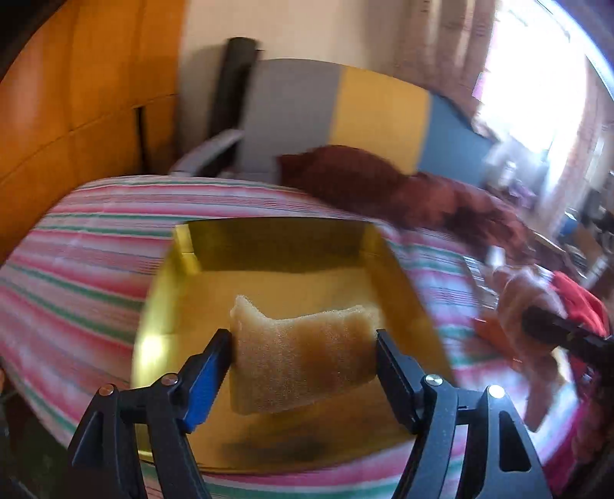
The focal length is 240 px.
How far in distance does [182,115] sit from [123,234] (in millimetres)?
1052

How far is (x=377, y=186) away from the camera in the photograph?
36.4cm

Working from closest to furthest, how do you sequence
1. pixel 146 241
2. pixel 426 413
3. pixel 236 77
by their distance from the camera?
1. pixel 426 413
2. pixel 146 241
3. pixel 236 77

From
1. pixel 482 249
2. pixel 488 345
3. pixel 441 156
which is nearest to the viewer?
pixel 488 345

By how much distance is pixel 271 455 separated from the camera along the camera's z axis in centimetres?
14.6

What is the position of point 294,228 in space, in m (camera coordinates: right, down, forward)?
(-0.008, -0.046, 0.276)

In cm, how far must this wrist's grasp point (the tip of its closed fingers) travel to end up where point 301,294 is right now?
14.0

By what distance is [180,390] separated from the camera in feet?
0.220

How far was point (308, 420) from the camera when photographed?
0.172m

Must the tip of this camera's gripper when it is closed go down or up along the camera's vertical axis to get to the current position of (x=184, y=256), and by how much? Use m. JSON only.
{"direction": "up", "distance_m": 0.049}

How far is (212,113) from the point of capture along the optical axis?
0.875m

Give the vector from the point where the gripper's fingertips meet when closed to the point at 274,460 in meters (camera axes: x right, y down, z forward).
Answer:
(-0.022, 0.119, 0.012)

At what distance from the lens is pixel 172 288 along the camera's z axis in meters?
0.229

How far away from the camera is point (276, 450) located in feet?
0.491

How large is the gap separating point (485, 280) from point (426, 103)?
0.834 m

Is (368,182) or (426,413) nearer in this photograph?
(426,413)

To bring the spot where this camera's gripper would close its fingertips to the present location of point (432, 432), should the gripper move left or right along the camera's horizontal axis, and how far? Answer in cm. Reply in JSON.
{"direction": "right", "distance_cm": 3.8}

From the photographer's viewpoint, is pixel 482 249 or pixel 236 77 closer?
pixel 482 249

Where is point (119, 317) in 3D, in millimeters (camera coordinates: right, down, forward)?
(-210, 57, 210)

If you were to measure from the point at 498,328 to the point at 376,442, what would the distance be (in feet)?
0.732

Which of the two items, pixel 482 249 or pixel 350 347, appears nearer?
pixel 350 347

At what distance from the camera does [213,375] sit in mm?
87

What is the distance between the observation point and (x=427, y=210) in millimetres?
418

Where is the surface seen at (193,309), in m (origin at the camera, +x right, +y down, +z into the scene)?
(-0.117, 0.045, 0.236)

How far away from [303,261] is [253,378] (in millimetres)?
210

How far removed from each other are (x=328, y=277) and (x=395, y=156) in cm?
81.0

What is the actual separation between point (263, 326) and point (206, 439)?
13.6cm
